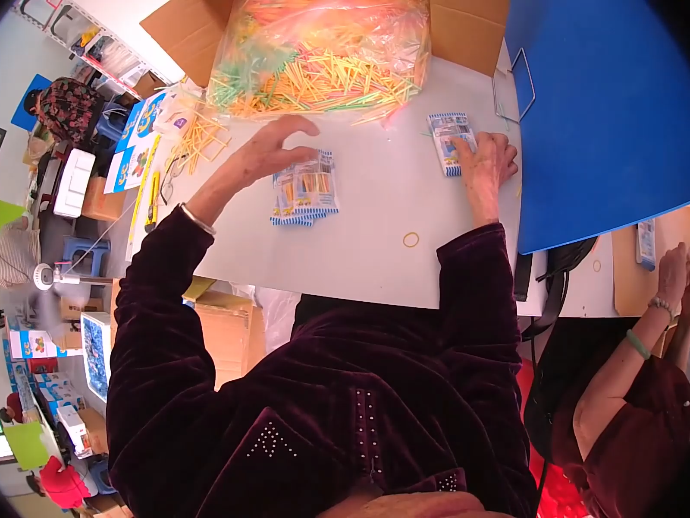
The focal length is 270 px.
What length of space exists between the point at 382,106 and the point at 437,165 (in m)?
0.14

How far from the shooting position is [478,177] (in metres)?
0.29

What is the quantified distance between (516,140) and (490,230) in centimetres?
21.6

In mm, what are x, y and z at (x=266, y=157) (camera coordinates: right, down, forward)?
(-85, -111, 265)

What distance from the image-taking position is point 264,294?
1.11 metres

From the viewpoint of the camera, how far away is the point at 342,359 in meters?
0.28

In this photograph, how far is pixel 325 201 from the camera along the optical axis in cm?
38.4

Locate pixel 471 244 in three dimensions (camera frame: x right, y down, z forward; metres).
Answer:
(0.155, -0.017, 0.297)

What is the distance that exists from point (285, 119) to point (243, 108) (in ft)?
0.56

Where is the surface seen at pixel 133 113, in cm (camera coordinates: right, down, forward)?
(-106.1, -74.3, 86.0)

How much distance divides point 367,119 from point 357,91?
0.217 feet

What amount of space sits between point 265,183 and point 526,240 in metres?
0.41

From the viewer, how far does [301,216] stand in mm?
379

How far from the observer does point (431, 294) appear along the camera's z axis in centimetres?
34.5

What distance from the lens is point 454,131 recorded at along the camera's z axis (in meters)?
0.36

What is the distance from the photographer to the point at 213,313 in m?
0.55

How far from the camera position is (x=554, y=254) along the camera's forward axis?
0.30 metres
